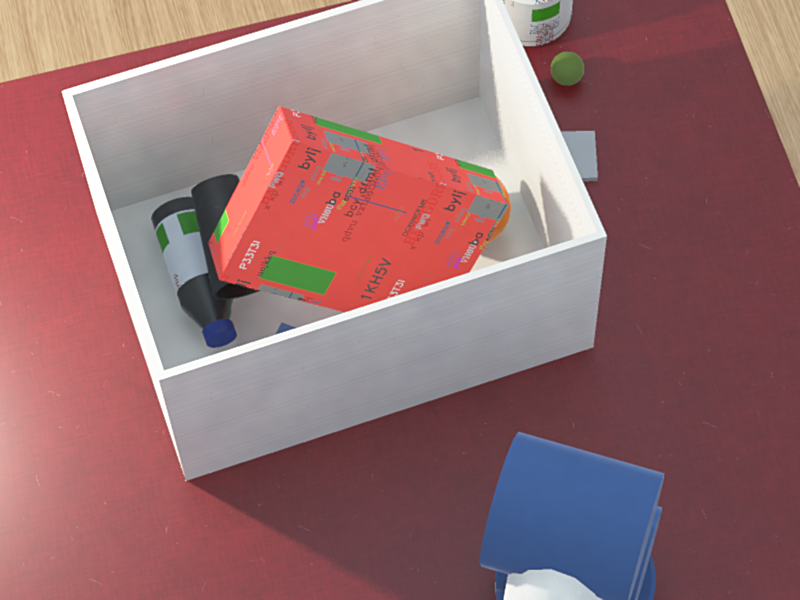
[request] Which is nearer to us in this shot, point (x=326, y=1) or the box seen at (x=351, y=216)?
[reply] The box seen at (x=351, y=216)
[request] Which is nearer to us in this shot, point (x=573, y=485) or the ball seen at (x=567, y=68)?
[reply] Point (x=573, y=485)
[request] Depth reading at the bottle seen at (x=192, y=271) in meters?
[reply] About 2.17 m
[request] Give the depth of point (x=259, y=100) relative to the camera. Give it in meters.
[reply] About 2.17 m
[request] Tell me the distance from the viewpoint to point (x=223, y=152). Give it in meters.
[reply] About 2.23 m
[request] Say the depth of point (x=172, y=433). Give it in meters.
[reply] About 2.06 m
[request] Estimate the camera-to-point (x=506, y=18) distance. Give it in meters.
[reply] About 2.09 m
